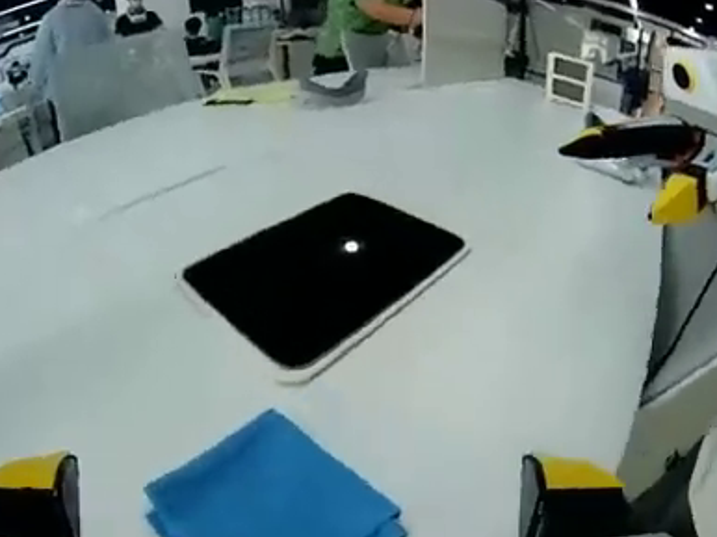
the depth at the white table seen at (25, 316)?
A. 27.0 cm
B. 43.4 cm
A
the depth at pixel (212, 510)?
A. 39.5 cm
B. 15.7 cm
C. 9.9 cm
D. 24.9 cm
B
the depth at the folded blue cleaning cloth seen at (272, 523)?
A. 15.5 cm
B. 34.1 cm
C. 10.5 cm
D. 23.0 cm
A
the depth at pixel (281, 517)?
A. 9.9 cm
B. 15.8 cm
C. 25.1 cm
B
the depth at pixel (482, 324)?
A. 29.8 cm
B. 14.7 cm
A
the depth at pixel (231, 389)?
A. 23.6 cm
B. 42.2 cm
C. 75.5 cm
A
